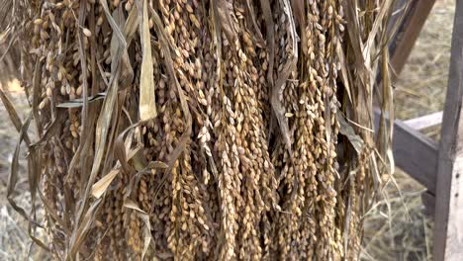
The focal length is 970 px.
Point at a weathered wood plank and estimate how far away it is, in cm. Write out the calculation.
Pixel: (414, 153)
Edges: (376, 111), (434, 191)
Apparent size = √((434 - 376)² + (191 - 111)²) = 99 px
Physical size ≈ 11.0 cm
Distance from the camera = focal length × physical size / apparent size = 970 × 11.0 / 99 = 107.8 cm
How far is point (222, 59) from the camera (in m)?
0.767
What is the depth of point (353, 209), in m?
0.884
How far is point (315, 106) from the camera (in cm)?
80.6
